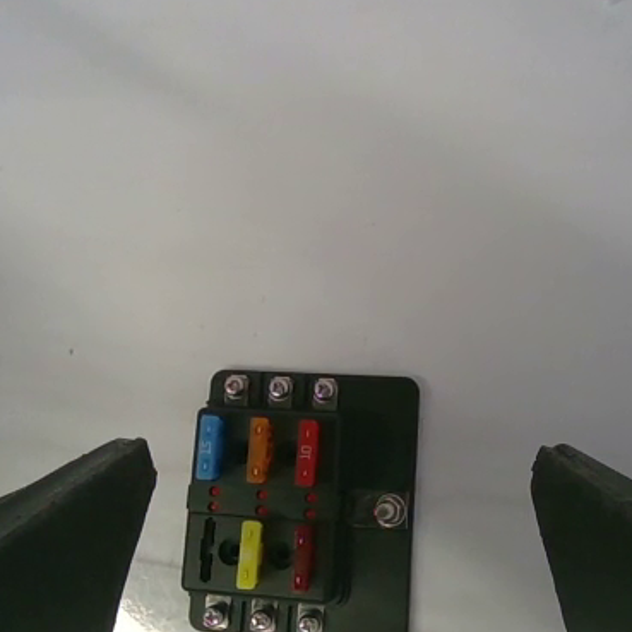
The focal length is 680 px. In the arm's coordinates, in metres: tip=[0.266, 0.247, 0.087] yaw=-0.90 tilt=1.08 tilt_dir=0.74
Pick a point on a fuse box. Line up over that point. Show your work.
Fuse box: at (305, 458)
Where the gripper would land: (366, 473)
Error right in the picture ≈ -0.015 m
Error up in the picture ≈ 0.003 m
Picture right, in the arm's axes = (cos(yaw), sin(yaw)) = (cos(-0.90), sin(-0.90)) = (0.622, -0.783)
Picture up, in the arm's axes = (-sin(yaw), cos(yaw)) = (0.783, 0.622)
Move = error right × picture right + error up × picture up = -0.015 × (0.622, -0.783) + 0.003 × (0.783, 0.622) = (-0.007, 0.014) m
Goal = tip + move = (0.266, 0.247) + (-0.007, 0.014) = (0.259, 0.261) m
Length of the move = √((-0.007)² + 0.014²) = 0.016 m
Already lined up (within 0.02 m)? 0.016 < 0.02, so yes
